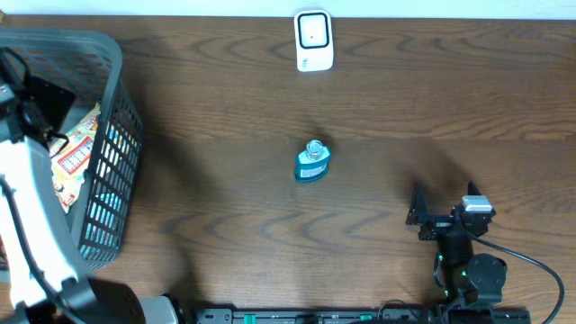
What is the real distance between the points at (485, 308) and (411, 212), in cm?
19.3
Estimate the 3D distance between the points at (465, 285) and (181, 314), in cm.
46.5
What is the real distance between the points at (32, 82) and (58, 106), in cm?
5.9
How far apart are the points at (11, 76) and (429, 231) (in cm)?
66.4
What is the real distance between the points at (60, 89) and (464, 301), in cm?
71.2
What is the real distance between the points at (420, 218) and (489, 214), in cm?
12.1
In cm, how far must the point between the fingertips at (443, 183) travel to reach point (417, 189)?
5.7
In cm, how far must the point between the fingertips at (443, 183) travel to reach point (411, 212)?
8.2
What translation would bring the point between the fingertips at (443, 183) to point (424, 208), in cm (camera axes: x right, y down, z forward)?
-5.4, 4.1, -5.6
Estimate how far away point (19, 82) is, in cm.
53.9
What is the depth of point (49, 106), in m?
0.633
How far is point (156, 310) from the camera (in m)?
0.635
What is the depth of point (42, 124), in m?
0.510
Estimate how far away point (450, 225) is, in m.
0.693
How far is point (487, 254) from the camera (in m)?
0.607
